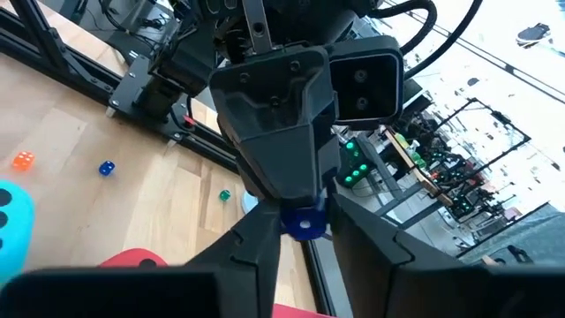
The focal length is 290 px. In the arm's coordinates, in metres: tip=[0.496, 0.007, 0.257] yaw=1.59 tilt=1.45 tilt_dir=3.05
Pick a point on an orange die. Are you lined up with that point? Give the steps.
Orange die: pixel (24, 159)
Where the gripper would land if it went straight down: (309, 205)
Error right in the image ≈ -0.165 m
Error up in the image ≈ 0.180 m
Image right, in the arm's axes = (cos(yaw), sin(yaw)) = (cos(1.59), sin(1.59)) = (-0.019, 1.000)
Image up, in the arm's axes = (-sin(yaw), cos(yaw)) = (-1.000, -0.019)
Move = error right × image right + error up × image up = -0.165 × (-0.019, 1.000) + 0.180 × (-1.000, -0.019) = (-0.177, -0.168) m
Target = tip + move = (0.496, 0.007) + (-0.177, -0.168) = (0.319, -0.161) m
Distance to move = √((-0.177)² + (-0.168)²) = 0.244 m
Lined up (within 0.02 m)? 0.244 ≥ 0.02, so no
